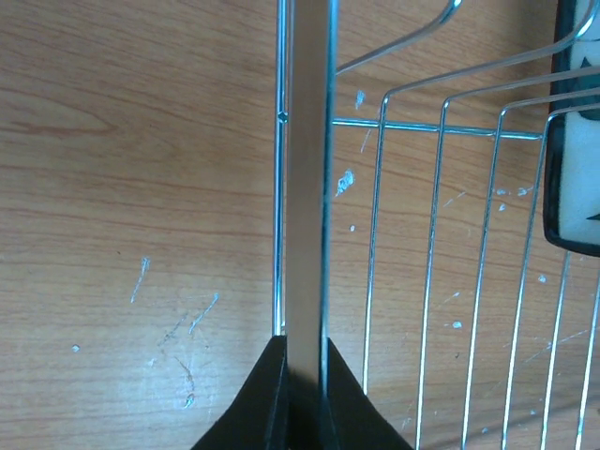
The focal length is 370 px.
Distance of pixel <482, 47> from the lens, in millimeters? 186 millimeters, roughly.
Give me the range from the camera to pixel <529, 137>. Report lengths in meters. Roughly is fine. 0.20 meters, roughly.
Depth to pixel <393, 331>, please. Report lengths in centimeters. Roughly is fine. Depth: 19 centimeters.
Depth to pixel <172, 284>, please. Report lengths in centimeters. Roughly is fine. I'd say 15 centimeters.
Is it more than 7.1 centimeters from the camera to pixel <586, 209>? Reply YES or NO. YES
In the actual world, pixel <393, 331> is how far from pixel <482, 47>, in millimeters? It comes to 154 millimeters.
